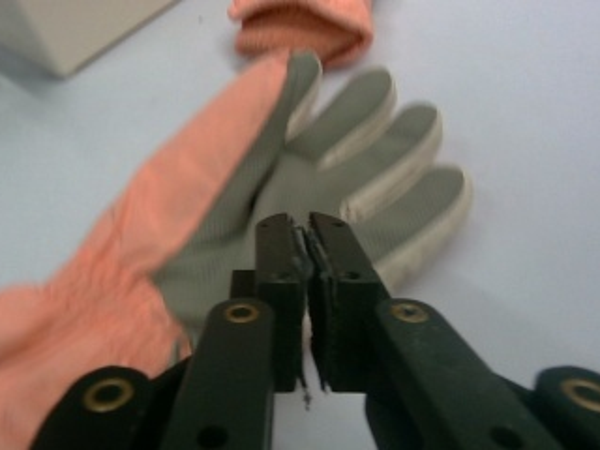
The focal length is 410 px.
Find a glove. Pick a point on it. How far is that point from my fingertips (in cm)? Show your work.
Where the fingertips would meet: at (295, 248), depth ≈ 11.2 cm
Glove: at (327, 27), depth ≈ 22.8 cm
Ahead = object depth − fingertip depth = 22.8 − 11.2 = 11.6 cm
Right of the fingertips ≈ 2.7 cm
Down from the fingertips ≈ -11.7 cm
Straight-line distance = √(ahead² + right² + down²) = √(11.6² + 2.7² + (-11.7)²) = 16.7 cm
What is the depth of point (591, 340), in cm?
14.5
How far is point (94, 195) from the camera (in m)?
0.223
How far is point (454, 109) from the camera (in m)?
0.216
